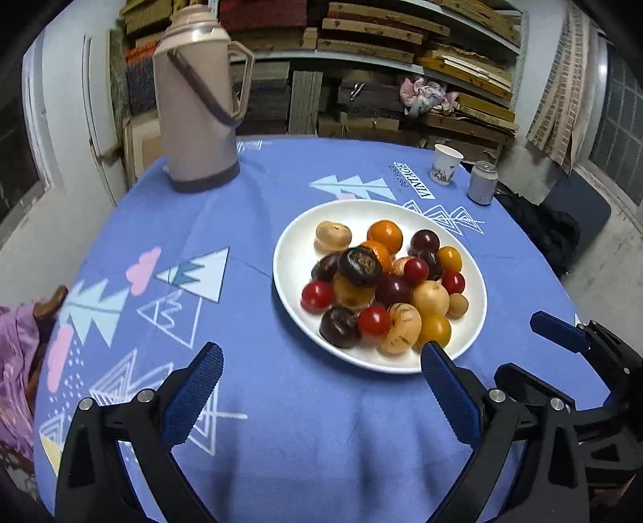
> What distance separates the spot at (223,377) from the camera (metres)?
Roughly 0.205 m.
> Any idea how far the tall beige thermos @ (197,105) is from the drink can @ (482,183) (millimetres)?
About 579 mm.
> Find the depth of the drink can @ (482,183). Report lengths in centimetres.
About 43.1 cm.
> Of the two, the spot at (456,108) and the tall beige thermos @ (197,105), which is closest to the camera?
The tall beige thermos @ (197,105) is closest.
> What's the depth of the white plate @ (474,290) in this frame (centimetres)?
Its depth is about 26.6 cm.
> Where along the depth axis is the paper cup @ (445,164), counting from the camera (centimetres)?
Somewhere near 47.2 cm.
